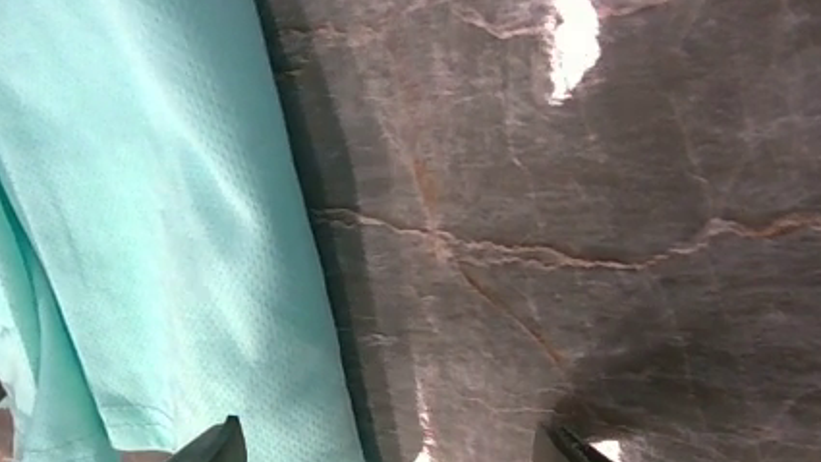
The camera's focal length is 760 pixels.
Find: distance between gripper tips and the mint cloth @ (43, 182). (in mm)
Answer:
Measured at the fingertips, my distance to the mint cloth @ (43, 182) is 109 mm.
